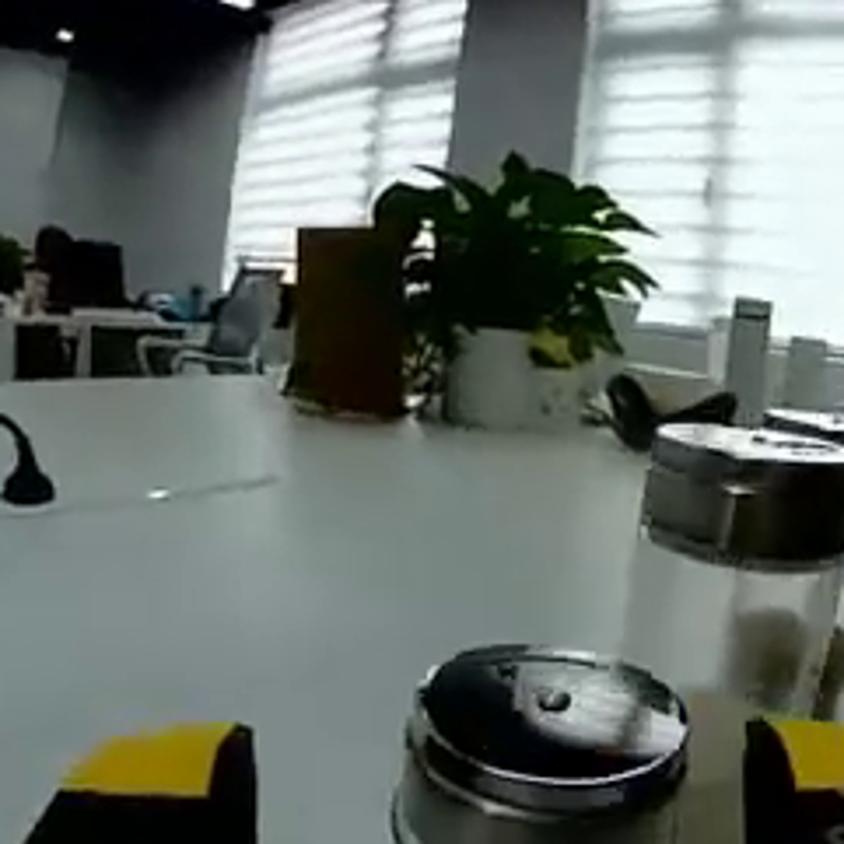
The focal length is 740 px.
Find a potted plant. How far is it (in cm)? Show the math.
Location: (520, 264)
Edges: (408, 314), (633, 259)
Size in the image = √((633 − 408)² + (314 − 259)²) = 232 px
Actual size ≈ 30.9 cm
Distance from the camera = focal length × actual size ÷ size in the image = 740 × 30.9 ÷ 232 = 98.6 cm
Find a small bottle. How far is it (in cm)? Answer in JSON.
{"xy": [744, 509], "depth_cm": 15.2}
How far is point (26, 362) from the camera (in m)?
2.940
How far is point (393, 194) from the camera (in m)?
0.973
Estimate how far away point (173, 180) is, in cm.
449.0
